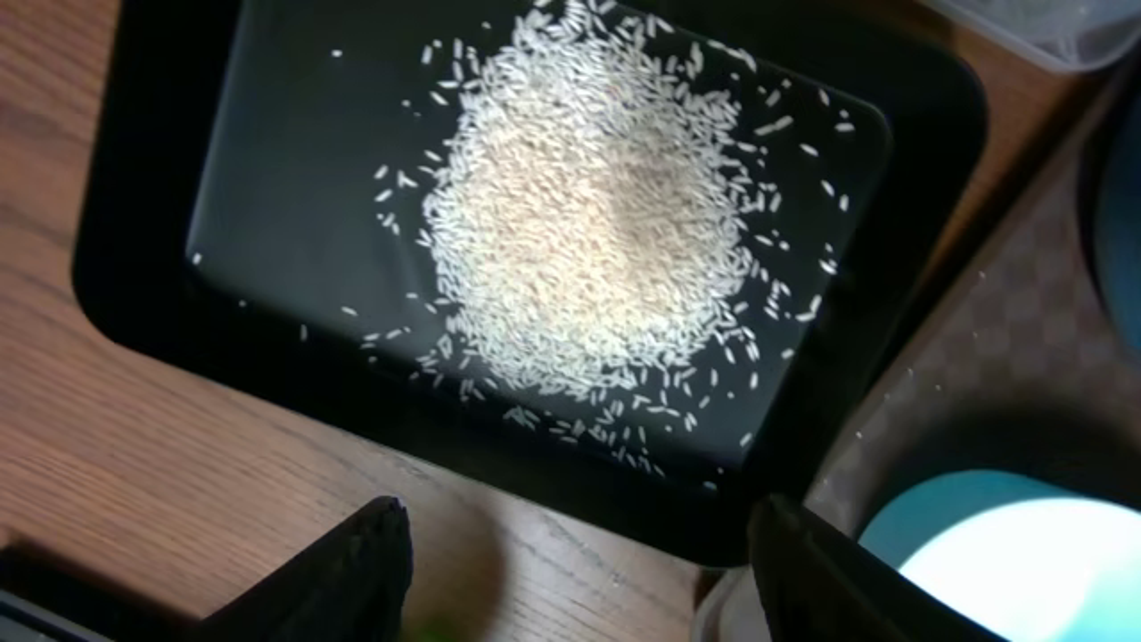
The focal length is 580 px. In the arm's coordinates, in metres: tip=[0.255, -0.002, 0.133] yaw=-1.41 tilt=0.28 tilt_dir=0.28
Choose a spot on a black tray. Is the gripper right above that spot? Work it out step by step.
Black tray: pixel (161, 304)
Spot straight below the gripper: (585, 345)
Gap right in the image ~ -0.169 m
Gap up in the image ~ 0.015 m
Image right, in the arm's axes = (cos(yaw), sin(yaw)) = (cos(-1.41), sin(-1.41)) = (0.160, -0.987)
Image up, in the arm's axes = (-sin(yaw), cos(yaw)) = (0.987, 0.160)
Move = gap right * image right + gap up * image up = -0.169 * (0.160, -0.987) + 0.015 * (0.987, 0.160) = (-0.012, 0.169) m
Target = tip + move = (0.255, -0.002) + (-0.012, 0.169) = (0.243, 0.167) m
Distance to move = sqrt((-0.012)**2 + 0.169**2) = 0.169 m
Lined up (within 0.02 m)? 0.169 >= 0.02, so no
